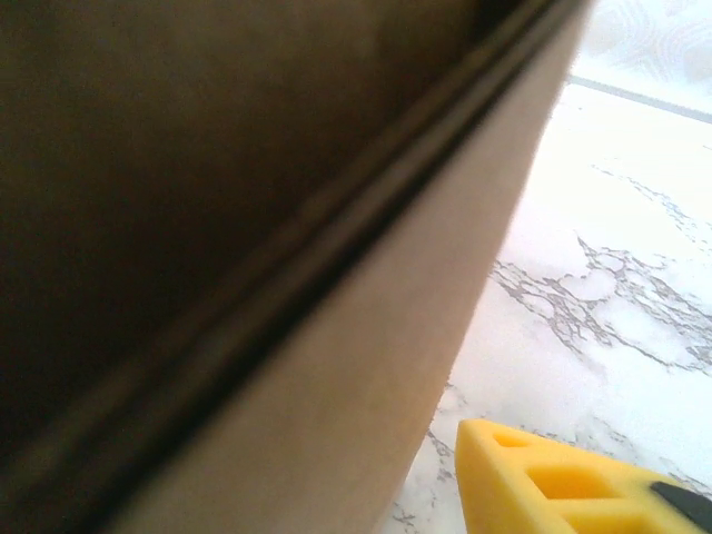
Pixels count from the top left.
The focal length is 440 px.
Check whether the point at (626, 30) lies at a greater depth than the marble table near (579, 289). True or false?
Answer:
true
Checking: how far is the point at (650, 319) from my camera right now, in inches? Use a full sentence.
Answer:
The distance from the camera to the point at (650, 319) is 7 inches.
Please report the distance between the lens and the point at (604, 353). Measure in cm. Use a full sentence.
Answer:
Seen from the camera, the point at (604, 353) lies at a depth of 18 centimeters.
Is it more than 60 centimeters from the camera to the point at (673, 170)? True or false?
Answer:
false
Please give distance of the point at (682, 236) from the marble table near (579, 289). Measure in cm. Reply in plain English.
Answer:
Straight-line distance, the point at (682, 236) to the marble table near (579, 289): 7 centimeters.
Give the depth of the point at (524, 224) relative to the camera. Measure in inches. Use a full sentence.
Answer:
The camera sees the point at (524, 224) at a depth of 9 inches.
